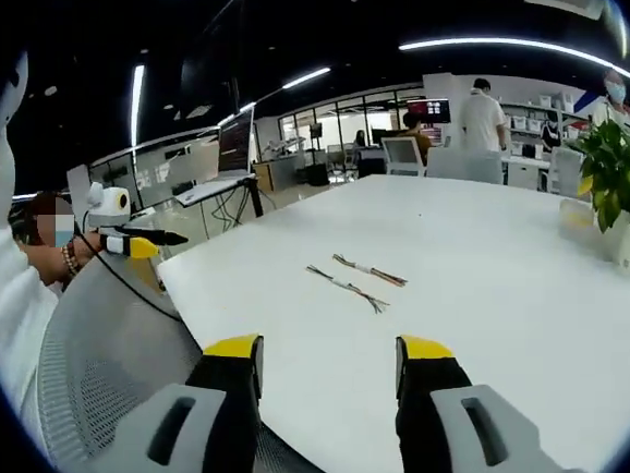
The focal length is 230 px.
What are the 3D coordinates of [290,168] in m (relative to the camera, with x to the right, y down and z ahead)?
(-0.598, -1.644, 5.383)

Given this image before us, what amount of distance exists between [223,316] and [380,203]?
0.611 m

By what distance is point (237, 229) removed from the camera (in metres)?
0.725

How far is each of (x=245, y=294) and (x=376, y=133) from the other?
5.276 meters

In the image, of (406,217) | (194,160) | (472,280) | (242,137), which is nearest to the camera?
(472,280)

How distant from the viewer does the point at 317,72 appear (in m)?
3.843

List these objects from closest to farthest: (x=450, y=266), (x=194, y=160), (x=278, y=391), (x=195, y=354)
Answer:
(x=278, y=391), (x=195, y=354), (x=450, y=266), (x=194, y=160)

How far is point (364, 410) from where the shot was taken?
0.544ft

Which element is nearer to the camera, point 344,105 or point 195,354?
point 195,354

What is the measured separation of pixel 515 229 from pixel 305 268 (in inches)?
20.63

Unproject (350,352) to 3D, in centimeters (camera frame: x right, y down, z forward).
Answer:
(3.9, 13.2, 23.7)

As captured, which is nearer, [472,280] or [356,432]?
[356,432]

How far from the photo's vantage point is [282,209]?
851mm

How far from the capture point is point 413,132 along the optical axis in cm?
211.5

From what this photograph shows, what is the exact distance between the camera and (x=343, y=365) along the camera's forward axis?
22.1cm

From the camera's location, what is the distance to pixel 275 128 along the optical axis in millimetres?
5664

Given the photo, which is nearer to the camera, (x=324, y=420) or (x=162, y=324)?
(x=324, y=420)

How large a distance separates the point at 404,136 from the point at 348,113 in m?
3.884

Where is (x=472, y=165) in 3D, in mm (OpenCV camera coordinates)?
(879, -406, 1030)

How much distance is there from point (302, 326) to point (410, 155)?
7.830 feet

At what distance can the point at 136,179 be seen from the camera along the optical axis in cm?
436.4

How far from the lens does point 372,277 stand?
0.368m

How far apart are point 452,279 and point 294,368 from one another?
0.888 feet
